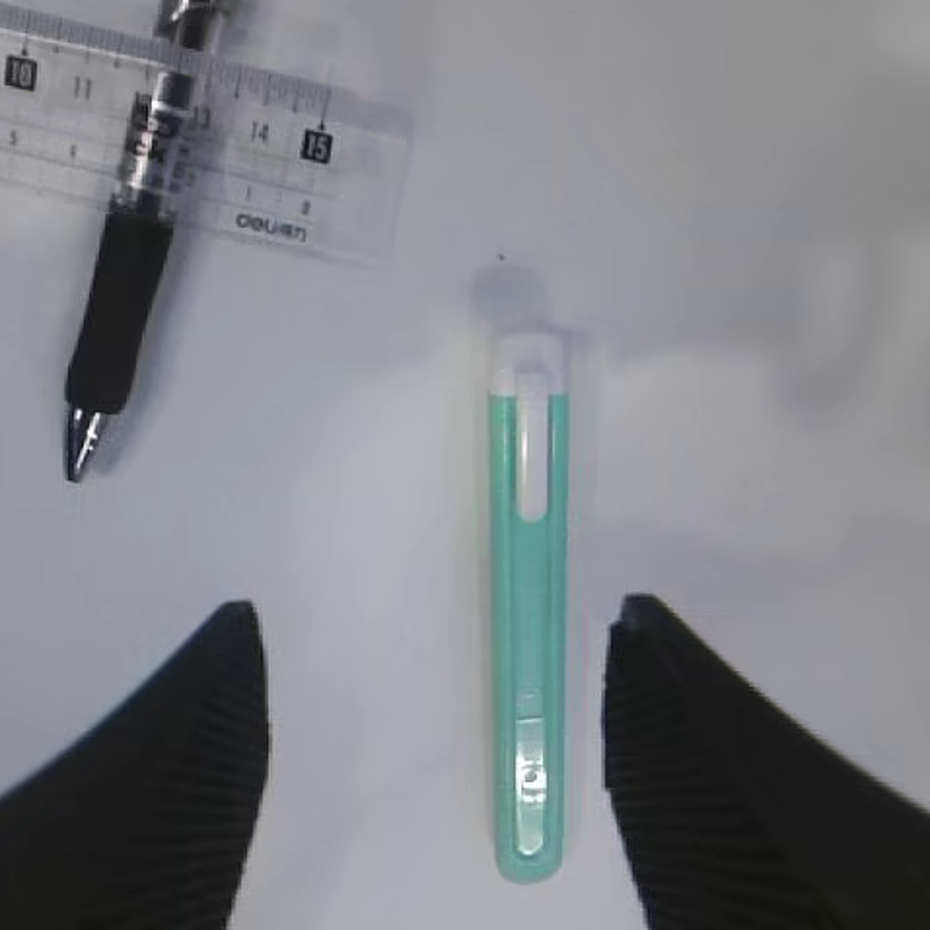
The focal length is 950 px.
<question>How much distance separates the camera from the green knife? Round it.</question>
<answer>20 cm</answer>
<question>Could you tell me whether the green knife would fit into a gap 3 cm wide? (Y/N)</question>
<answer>Y</answer>
